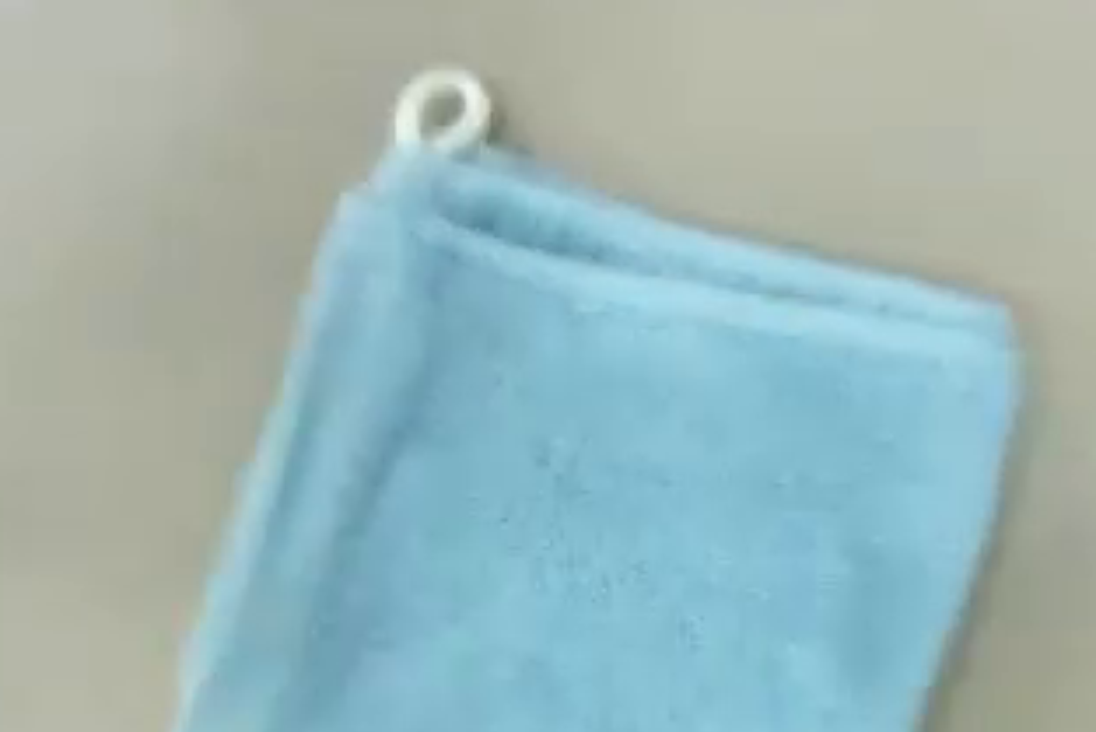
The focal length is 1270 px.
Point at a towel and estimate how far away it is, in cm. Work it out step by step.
Pixel: (597, 576)
Edge pixels: (257, 454), (931, 679)
Size in the image = sqrt((931 - 257)^2 + (679 - 454)^2) = 711 px
Actual size ≈ 16.2 cm
Depth = focal length * actual size / size in the image = 1270 * 16.2 / 711 = 28.9 cm
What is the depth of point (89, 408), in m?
0.34
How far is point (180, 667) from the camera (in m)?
0.33
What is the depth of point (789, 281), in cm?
30.6
